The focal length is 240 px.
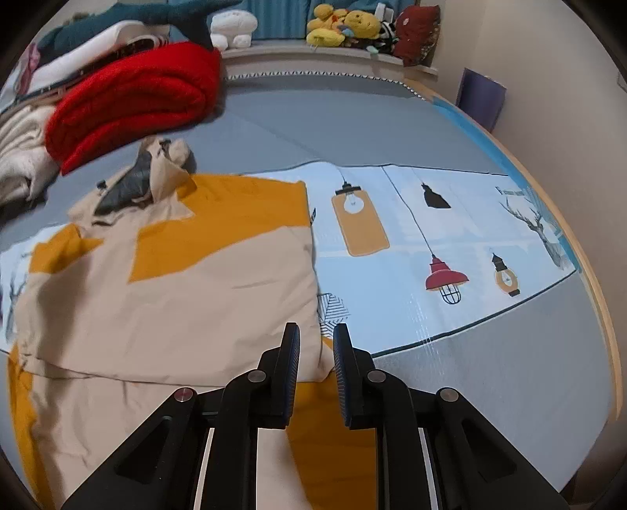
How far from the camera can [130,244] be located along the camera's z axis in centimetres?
24.9

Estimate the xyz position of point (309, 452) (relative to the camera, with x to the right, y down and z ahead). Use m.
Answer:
(-0.004, 0.162, 0.163)

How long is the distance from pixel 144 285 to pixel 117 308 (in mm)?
47

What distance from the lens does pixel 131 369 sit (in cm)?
18.6

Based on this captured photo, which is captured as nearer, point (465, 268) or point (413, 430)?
point (413, 430)

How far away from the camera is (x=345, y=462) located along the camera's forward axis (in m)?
0.16

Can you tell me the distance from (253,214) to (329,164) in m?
0.17

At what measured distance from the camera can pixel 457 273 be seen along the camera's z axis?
0.940 feet

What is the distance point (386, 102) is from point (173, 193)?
0.69m

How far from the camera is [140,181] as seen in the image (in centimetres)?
27.9

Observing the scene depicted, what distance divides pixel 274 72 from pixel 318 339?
1.00 metres

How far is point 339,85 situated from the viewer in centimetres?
70.6

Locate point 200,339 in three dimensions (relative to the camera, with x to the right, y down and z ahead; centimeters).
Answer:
(-11.3, 7.4, 21.6)

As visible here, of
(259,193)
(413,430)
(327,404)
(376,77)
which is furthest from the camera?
(376,77)

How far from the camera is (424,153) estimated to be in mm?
461

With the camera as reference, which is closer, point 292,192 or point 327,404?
point 327,404

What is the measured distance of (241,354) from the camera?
21.0 centimetres
